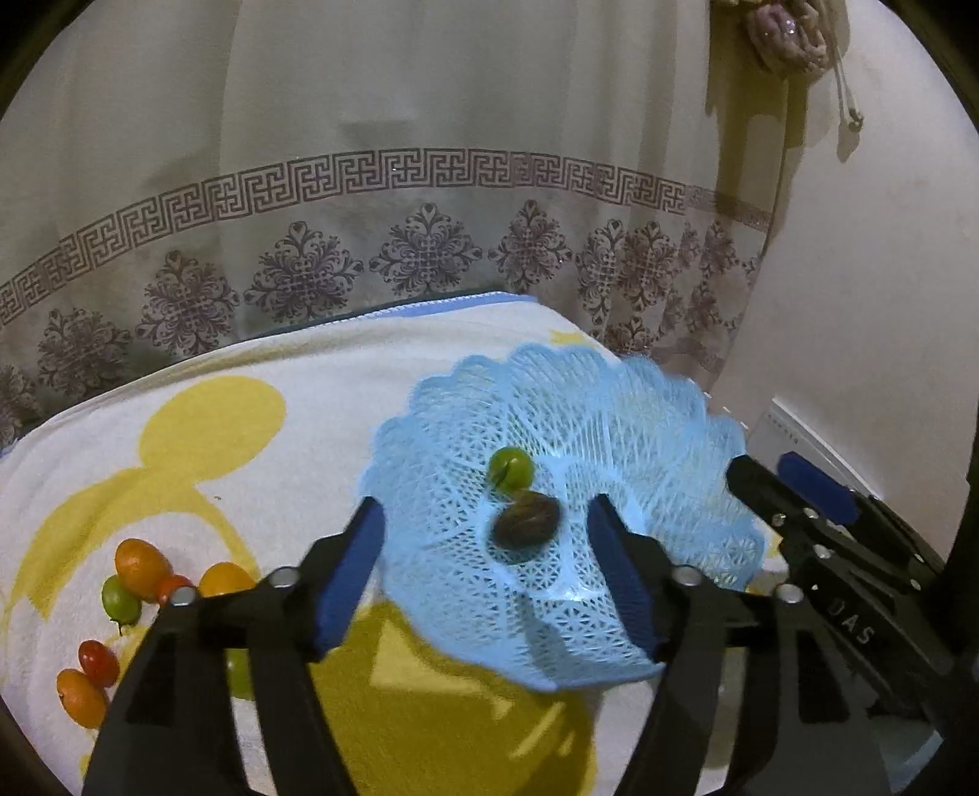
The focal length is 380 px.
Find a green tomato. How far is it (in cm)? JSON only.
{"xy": [511, 468], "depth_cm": 22.1}
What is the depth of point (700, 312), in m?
0.822
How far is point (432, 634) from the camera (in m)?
0.116
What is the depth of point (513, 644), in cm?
13.7
